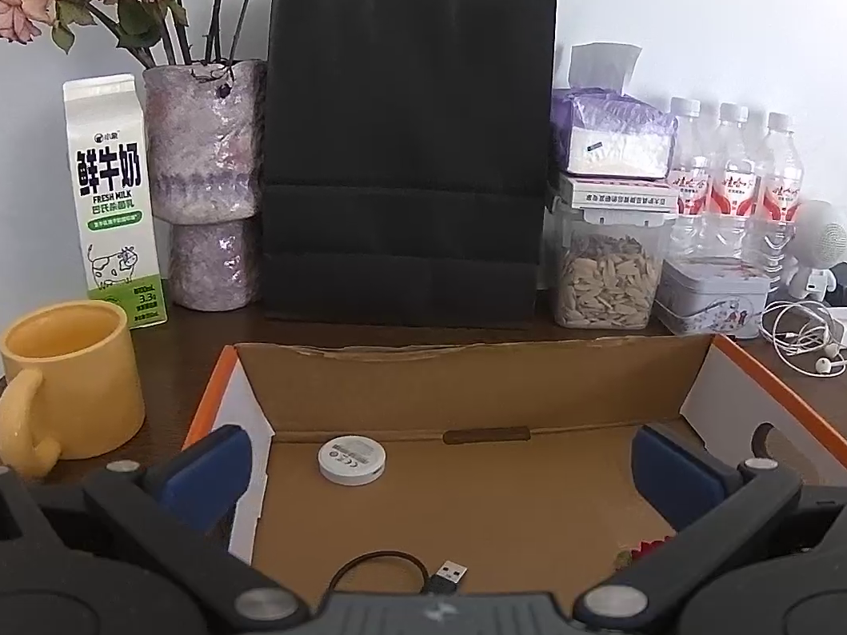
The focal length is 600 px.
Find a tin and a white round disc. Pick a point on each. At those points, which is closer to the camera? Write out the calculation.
Tin: pixel (715, 301), depth: about 53.0 cm
White round disc: pixel (353, 458), depth: about 34.2 cm
Compare the depths: 34.2 < 53.0
Closer to the camera: white round disc
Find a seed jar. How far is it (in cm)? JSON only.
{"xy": [605, 273], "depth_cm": 53.6}
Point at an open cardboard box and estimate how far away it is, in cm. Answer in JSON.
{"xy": [469, 380], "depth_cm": 37.0}
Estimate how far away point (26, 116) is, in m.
0.584
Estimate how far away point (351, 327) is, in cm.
55.0
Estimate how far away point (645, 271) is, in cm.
53.9
